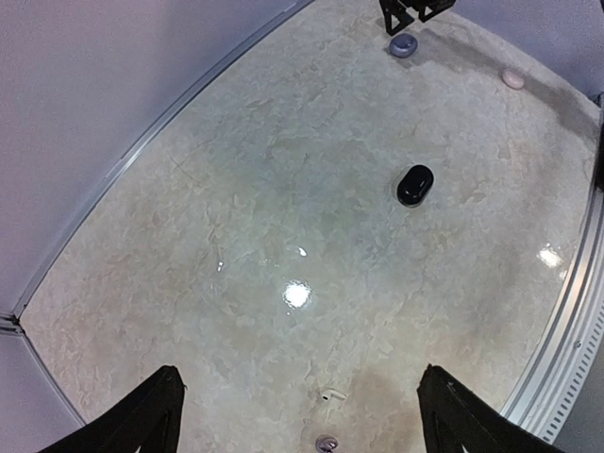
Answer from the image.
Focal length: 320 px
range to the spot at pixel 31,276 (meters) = 0.447
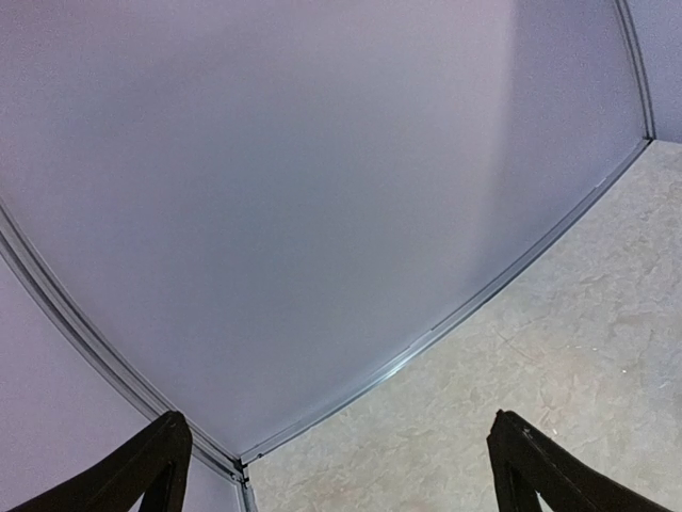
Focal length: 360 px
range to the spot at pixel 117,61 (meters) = 0.321
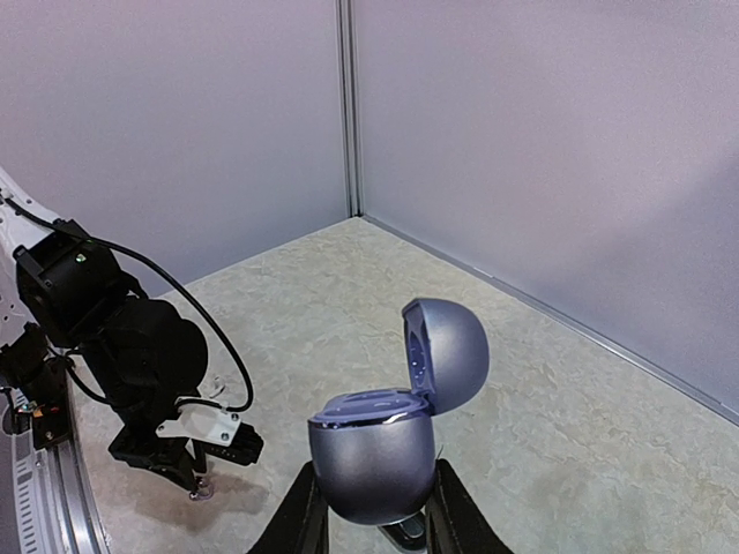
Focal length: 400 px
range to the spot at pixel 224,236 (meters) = 0.806
